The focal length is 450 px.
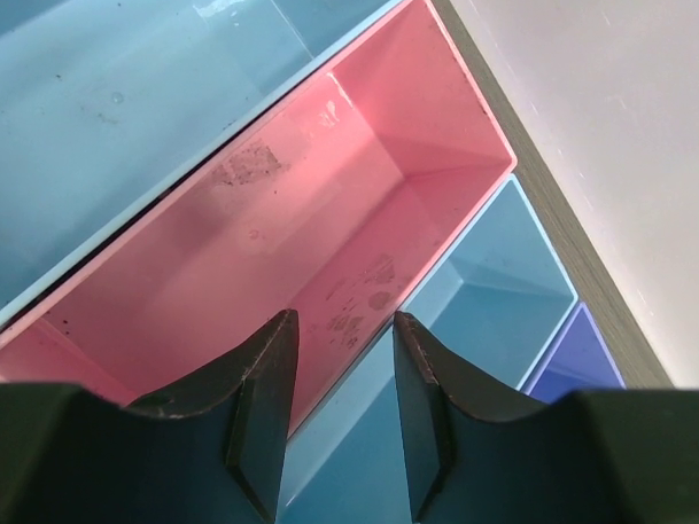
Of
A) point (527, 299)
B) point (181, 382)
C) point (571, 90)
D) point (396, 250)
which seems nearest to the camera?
point (181, 382)

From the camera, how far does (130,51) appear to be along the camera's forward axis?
0.163 m

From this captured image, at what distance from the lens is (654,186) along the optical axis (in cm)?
28.1

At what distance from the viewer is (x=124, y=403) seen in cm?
16.0

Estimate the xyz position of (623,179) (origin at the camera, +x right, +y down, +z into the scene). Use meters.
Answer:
(0.179, -0.054, 0.291)

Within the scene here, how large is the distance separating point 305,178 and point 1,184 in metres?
0.108

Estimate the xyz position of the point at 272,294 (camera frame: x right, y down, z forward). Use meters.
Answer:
(-0.033, 0.014, 0.193)

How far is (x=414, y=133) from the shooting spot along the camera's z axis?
0.618ft

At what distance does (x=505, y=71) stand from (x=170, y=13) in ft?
0.633

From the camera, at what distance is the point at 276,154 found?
189 millimetres

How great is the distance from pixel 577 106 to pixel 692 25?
0.070 m

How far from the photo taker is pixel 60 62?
6.01 inches

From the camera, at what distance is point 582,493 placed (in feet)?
0.107

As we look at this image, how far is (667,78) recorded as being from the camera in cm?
22.7

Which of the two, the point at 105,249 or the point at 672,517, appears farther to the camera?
the point at 105,249

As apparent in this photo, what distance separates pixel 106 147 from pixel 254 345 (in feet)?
0.341

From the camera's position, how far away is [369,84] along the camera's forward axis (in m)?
0.185

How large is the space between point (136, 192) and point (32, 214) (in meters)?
0.033

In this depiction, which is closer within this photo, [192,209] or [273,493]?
[273,493]

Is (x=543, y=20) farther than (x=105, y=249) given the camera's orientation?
Yes

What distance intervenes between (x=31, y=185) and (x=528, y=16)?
0.252 metres

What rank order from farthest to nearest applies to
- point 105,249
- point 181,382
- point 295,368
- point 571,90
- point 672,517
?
point 571,90 > point 295,368 > point 105,249 > point 181,382 > point 672,517

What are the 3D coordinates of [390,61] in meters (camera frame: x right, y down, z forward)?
(0.015, -0.075, 0.167)
